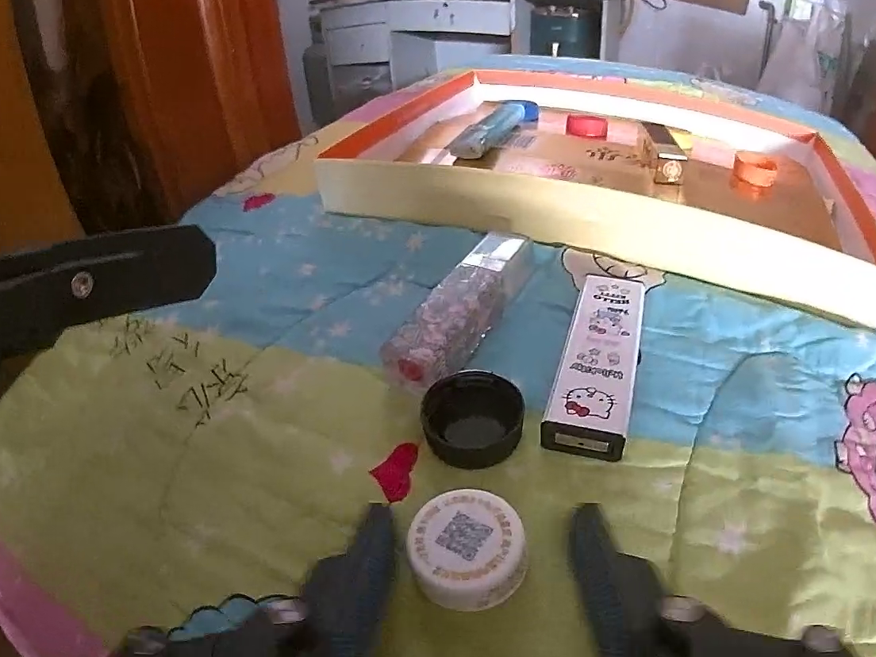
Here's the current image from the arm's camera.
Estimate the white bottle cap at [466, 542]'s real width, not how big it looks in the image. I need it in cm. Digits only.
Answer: 2.8
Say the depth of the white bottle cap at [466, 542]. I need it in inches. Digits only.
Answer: 4.5
